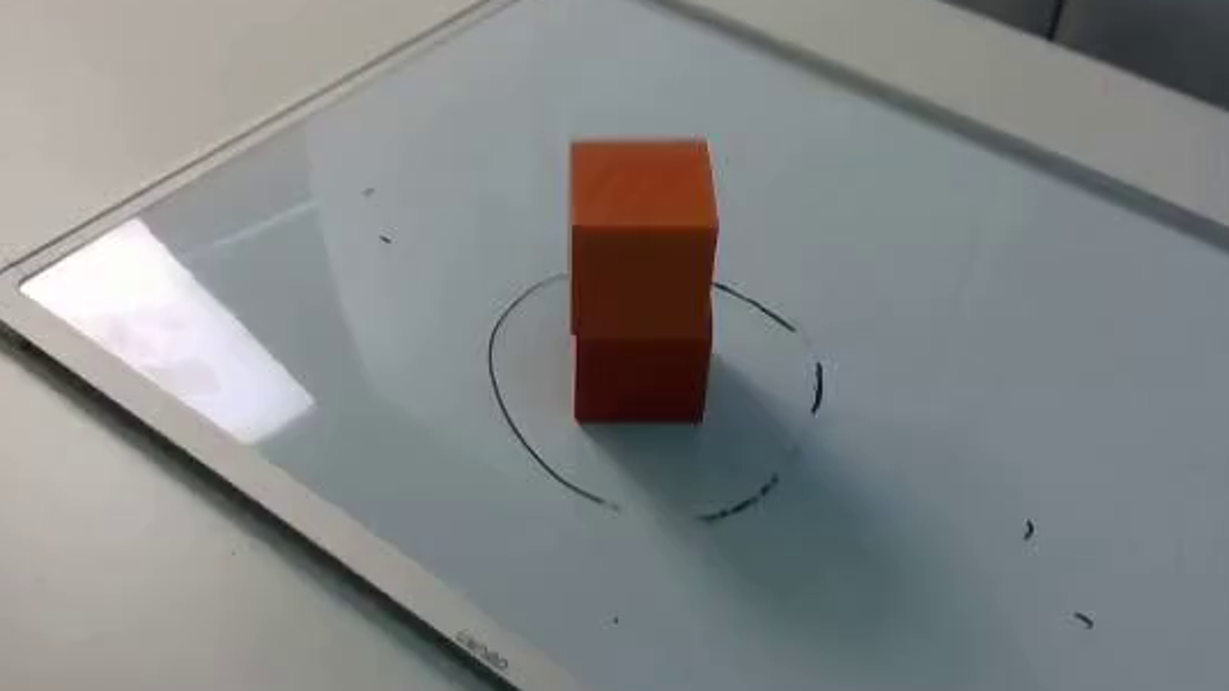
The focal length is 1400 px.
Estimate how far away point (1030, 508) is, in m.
0.518
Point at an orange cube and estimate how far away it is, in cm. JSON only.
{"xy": [642, 228], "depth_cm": 46.5}
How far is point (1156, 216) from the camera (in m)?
0.640
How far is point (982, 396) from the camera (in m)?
0.557
